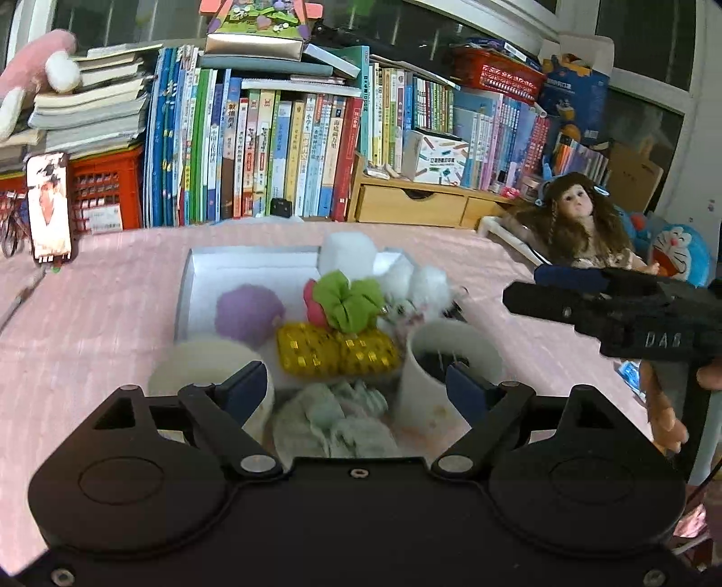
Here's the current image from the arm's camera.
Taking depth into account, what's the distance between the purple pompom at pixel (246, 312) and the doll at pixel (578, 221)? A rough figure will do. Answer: Best guess: 57 cm.
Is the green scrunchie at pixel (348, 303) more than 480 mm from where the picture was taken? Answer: no
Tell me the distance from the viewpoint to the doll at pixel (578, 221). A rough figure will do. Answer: I'd estimate 52 cm.
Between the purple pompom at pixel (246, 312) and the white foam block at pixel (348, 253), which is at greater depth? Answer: The white foam block is more distant.
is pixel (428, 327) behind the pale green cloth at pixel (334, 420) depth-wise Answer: yes
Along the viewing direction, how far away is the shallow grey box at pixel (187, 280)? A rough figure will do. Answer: Somewhere near 34 cm.
